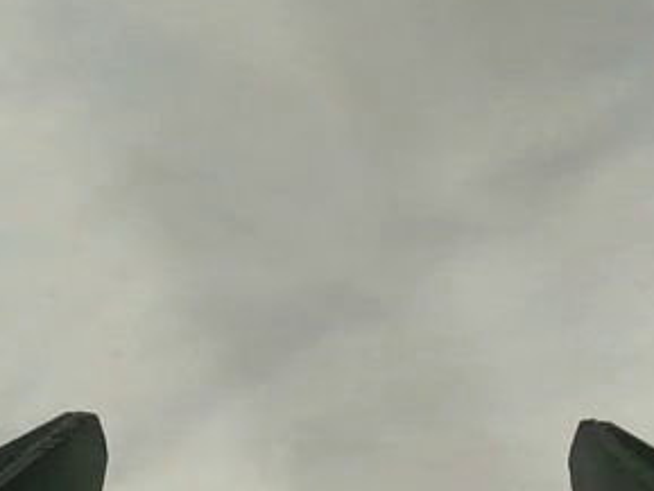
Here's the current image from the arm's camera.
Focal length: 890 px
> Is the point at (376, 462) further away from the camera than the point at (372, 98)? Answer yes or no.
Yes.
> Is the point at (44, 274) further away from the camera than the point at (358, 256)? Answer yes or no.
Yes.
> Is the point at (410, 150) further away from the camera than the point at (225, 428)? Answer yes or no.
No.
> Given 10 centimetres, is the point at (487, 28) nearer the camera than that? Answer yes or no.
No.
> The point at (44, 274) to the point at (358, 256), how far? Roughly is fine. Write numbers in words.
Twelve centimetres.
